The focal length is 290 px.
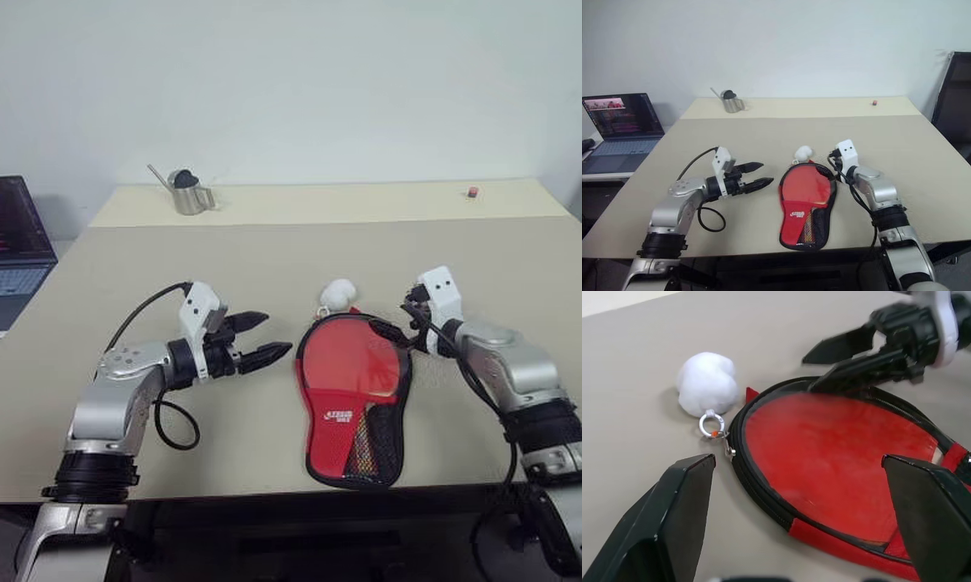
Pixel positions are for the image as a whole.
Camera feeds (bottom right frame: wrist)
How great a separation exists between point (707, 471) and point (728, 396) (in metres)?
0.17

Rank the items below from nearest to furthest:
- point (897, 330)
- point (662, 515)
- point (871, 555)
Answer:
point (662, 515) → point (871, 555) → point (897, 330)

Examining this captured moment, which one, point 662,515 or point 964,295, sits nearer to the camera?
point 662,515

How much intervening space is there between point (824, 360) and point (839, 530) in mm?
188

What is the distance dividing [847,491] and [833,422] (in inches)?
3.04

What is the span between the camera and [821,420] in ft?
0.84

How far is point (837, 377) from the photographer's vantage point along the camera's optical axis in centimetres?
26.0

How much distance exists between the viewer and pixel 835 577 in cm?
16.9

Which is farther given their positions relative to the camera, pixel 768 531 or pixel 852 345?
pixel 852 345

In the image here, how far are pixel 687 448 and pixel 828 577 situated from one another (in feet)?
0.50

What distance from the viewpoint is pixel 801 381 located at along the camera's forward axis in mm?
283

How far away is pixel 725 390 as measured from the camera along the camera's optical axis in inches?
9.99

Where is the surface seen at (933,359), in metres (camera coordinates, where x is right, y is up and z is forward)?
(0.135, 0.066, 0.245)

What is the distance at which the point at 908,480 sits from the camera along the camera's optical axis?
8.7 cm

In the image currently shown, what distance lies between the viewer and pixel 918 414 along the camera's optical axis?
0.892ft

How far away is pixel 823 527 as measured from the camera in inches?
6.66

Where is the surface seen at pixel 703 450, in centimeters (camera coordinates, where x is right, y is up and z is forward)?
(-6.2, -1.2, 24.7)
